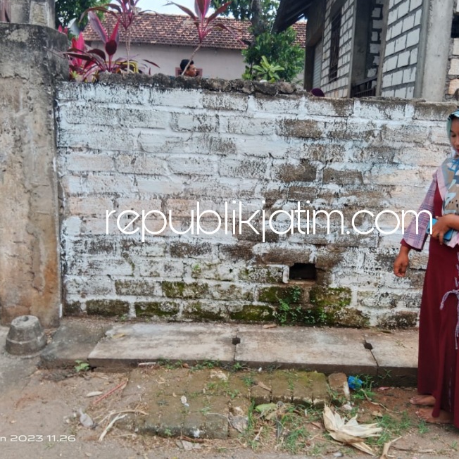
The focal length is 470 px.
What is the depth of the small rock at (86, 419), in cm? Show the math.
Edges: (77, 411), (93, 427)
True span ≈ 12.6 cm
Span in pixels = √((93 - 77)² + (427 - 411)²) = 23 px
Depth = focal length · true span / span in pixels = 470 · 12.6 / 23 = 257.5 cm
